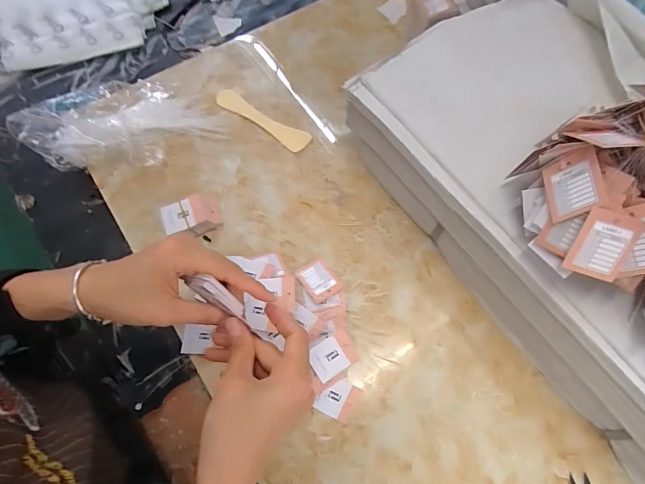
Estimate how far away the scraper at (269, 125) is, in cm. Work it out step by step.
Edges: (216, 95), (307, 146)
True size ≈ 14.6 cm
Size in pixels = √((307 - 216)² + (146 - 95)²) = 104 px
Focal length ≈ 380 px
Distance = focal length × true size / size in pixels = 380 × 14.6 / 104 = 53.3 cm
